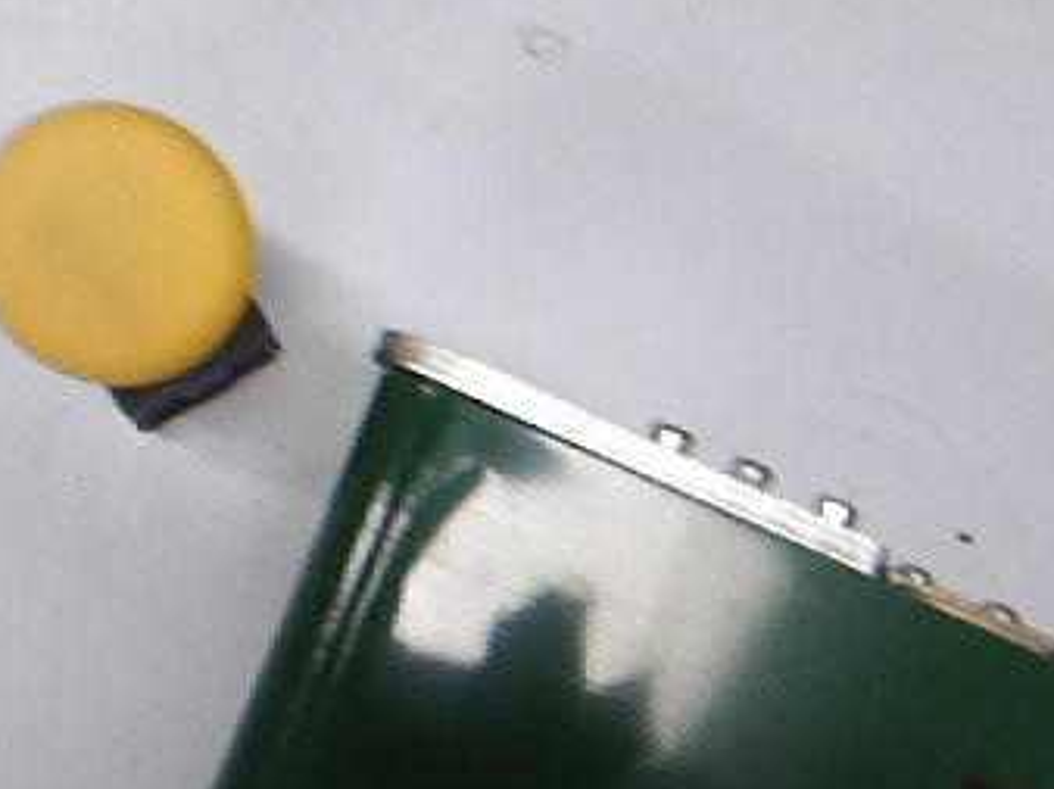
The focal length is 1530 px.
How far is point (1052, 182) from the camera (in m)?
0.31
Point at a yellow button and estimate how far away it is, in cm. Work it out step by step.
Location: (110, 226)
Edges: (8, 141), (215, 348)
Span in the image = √((215 − 8)² + (348 − 141)²) = 293 px
Real span ≈ 3.9 cm
Depth = focal length × real span ÷ span in the image = 1530 × 3.9 ÷ 293 = 20.4 cm
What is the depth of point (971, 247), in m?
0.31
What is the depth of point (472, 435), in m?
0.22
